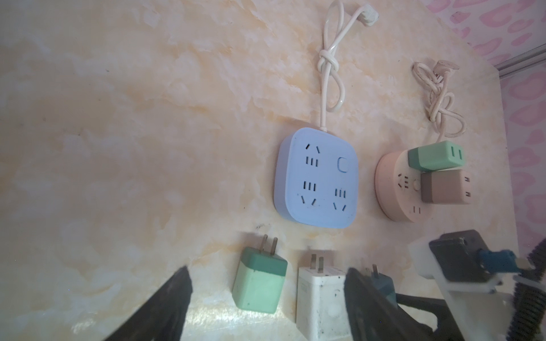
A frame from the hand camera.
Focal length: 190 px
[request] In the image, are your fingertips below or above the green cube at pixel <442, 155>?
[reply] below
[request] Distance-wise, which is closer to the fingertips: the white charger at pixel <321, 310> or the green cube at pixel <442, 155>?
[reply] the white charger
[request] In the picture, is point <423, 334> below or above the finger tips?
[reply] below
